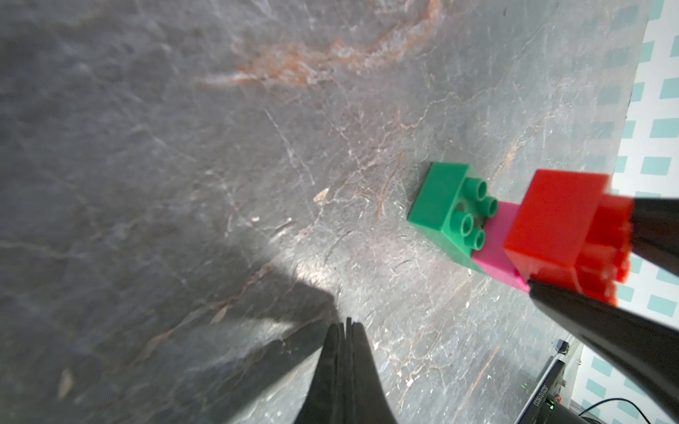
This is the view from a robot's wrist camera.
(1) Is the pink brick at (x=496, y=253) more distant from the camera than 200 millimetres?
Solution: nope
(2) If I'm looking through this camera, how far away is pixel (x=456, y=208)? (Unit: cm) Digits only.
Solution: 10.4
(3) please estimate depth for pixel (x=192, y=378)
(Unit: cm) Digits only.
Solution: 7.1
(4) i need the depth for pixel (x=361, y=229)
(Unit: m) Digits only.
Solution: 0.099
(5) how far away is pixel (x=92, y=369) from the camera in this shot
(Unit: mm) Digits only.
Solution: 57
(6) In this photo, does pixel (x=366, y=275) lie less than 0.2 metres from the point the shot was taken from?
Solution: yep
